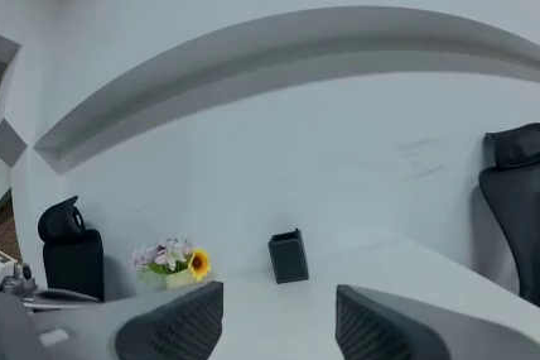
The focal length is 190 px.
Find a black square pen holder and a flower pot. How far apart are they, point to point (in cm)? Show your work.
Black square pen holder: pixel (287, 252), depth ≈ 47.7 cm
Flower pot: pixel (183, 278), depth ≈ 49.0 cm
Offset across the image ≈ 31.2 cm
Depth offset = 49.0 − 47.7 = 1.3 cm
Distance = √(offset across the image² + depth offset²) = √(31.2² + 1.3²) = 31.2 cm
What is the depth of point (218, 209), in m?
0.601
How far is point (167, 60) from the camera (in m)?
0.480
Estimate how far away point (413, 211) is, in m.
0.553
